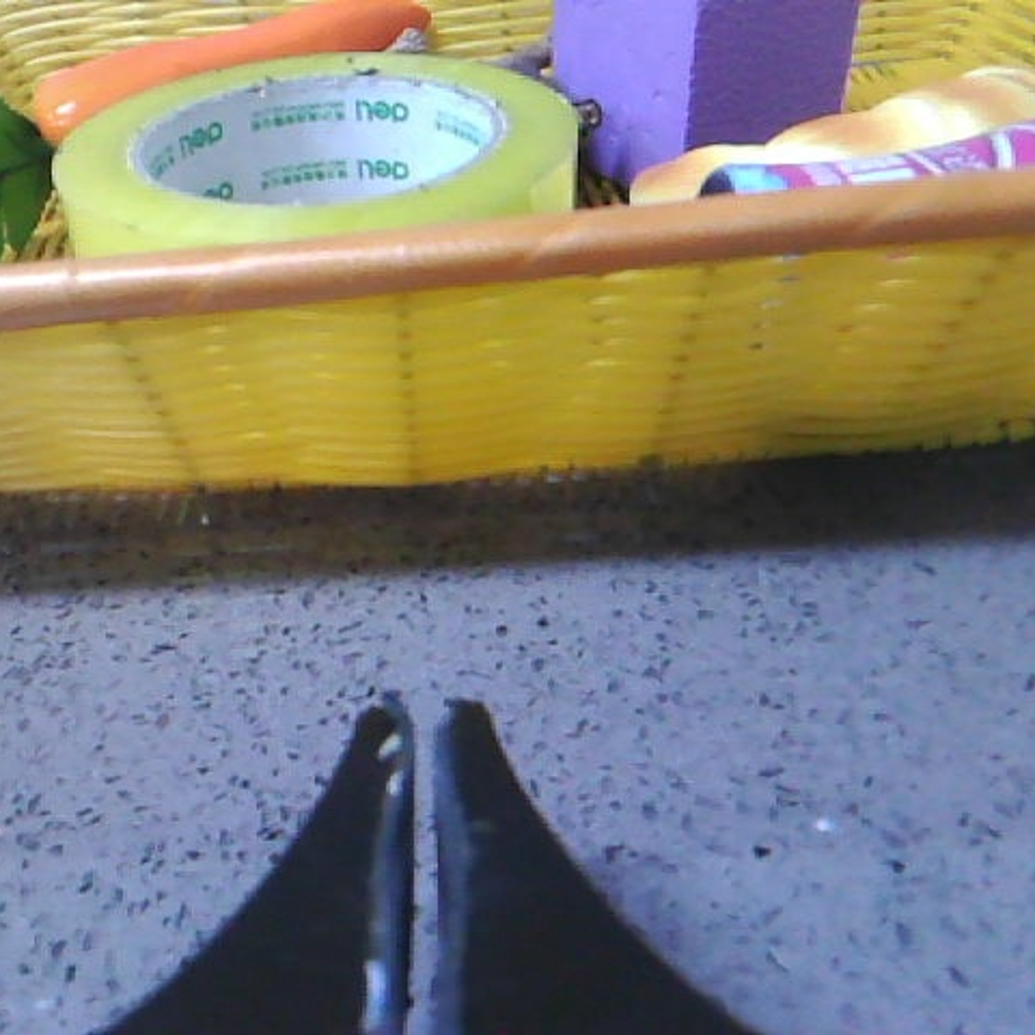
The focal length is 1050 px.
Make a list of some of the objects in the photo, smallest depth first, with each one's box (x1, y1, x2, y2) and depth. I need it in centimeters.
yellow-green tape roll: [54, 54, 578, 257]; 27.4 cm
purple box: [552, 0, 860, 183]; 28.8 cm
orange toy carrot: [34, 0, 431, 142]; 31.0 cm

